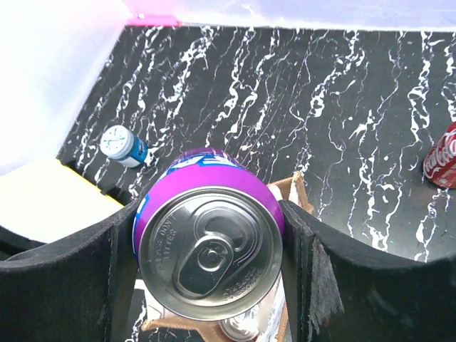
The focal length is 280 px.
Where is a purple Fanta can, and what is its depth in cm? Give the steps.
Location: (208, 229)
Edge pixels: (159, 301), (258, 179)
Apparent size = √((258 − 159)² + (301 − 179)²) = 157 px
Real size ≈ 6.4 cm
Distance = focal length × real size / apparent size = 280 × 6.4 / 157 = 11.4 cm
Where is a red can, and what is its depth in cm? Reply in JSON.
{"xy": [439, 164], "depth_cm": 36.2}
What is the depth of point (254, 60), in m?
0.591
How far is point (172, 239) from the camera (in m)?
0.109
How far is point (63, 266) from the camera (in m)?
0.070
